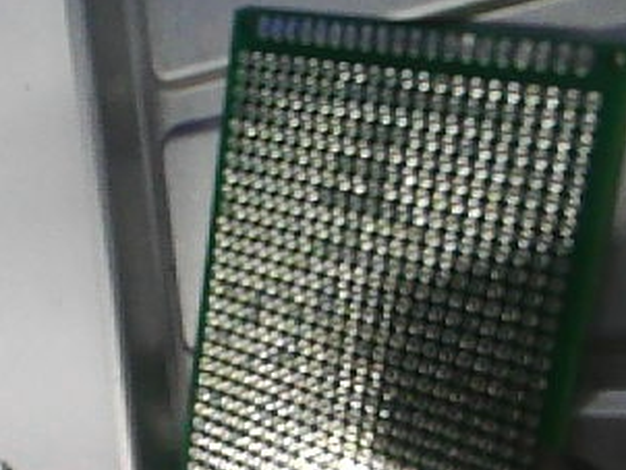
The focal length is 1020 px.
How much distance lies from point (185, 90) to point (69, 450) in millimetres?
71

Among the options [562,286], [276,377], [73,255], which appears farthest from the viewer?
[73,255]

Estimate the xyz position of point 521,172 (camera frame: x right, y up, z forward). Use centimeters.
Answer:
(2.6, 0.8, 12.9)

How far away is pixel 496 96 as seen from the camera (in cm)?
13.0

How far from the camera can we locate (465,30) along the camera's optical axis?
0.13 meters

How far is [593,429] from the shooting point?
0.13 m

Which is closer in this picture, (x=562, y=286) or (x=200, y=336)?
(x=562, y=286)

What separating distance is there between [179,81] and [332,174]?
1.30 inches

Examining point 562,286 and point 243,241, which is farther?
point 243,241

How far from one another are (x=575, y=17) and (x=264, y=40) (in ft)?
0.15

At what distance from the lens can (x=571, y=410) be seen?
128 mm

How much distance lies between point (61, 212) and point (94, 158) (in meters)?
0.02

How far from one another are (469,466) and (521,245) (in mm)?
30

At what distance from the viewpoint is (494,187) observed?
0.430 ft

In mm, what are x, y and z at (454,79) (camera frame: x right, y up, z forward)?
(18, 20, 133)

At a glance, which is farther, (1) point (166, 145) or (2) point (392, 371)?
(1) point (166, 145)

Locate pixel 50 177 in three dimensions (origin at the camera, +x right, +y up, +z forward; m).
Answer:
(-0.047, 0.011, 0.183)

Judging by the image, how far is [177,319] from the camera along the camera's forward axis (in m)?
0.16

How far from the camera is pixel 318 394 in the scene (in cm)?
14.8

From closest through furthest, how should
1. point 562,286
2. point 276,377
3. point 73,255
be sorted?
point 562,286 < point 276,377 < point 73,255

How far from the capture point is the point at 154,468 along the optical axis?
162 mm

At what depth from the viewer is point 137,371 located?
0.16m

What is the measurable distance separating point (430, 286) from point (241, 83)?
42 millimetres
